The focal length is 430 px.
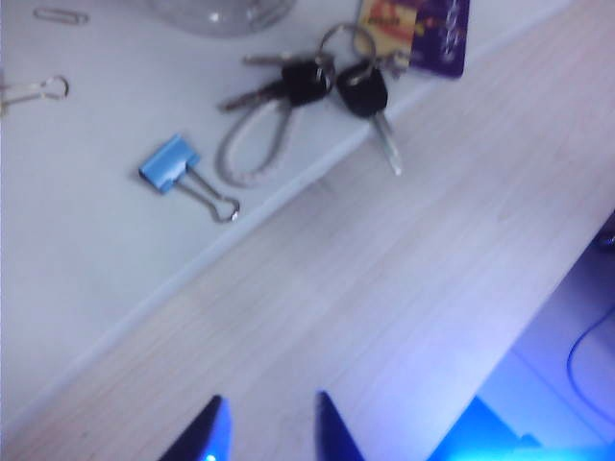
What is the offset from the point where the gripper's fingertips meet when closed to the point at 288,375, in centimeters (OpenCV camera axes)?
(-0.6, 4.4, 15.3)

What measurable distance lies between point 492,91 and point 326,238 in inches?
7.42

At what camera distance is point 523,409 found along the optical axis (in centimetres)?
95.4

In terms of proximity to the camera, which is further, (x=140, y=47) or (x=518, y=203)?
(x=518, y=203)

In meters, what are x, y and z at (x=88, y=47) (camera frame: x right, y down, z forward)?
(-0.119, -0.097, 0.231)

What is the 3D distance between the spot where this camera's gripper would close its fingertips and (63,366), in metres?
0.126

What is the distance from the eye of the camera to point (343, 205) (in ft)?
0.954

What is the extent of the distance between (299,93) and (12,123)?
14.0 centimetres

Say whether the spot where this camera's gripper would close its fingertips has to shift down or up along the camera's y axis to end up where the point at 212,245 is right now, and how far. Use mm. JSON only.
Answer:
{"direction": "up", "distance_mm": 31}

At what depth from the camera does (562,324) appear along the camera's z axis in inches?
41.83

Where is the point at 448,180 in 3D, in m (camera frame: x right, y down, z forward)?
(0.095, -0.037, 0.312)

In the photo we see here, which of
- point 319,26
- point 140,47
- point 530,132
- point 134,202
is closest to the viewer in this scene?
point 134,202

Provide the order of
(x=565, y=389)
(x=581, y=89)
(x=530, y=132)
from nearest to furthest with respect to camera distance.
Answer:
(x=530, y=132), (x=581, y=89), (x=565, y=389)

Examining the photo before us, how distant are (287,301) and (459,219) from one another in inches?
5.24

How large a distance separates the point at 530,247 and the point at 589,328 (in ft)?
3.104

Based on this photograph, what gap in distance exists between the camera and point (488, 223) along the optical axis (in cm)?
30.5

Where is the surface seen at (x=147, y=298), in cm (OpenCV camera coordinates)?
(-7.4, 2.9, 19.3)

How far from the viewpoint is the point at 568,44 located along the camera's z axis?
380mm

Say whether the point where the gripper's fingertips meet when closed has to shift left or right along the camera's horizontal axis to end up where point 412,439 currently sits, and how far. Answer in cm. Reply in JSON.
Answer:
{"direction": "right", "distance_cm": 6.4}

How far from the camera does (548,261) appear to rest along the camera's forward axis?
30.2 cm

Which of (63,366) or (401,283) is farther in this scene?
(401,283)

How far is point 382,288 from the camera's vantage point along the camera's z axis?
27.6 centimetres

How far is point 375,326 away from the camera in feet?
0.874

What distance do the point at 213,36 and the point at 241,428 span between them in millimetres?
215

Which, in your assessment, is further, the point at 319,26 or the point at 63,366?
the point at 319,26

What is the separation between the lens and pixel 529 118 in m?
0.344

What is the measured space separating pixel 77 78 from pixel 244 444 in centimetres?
20.9
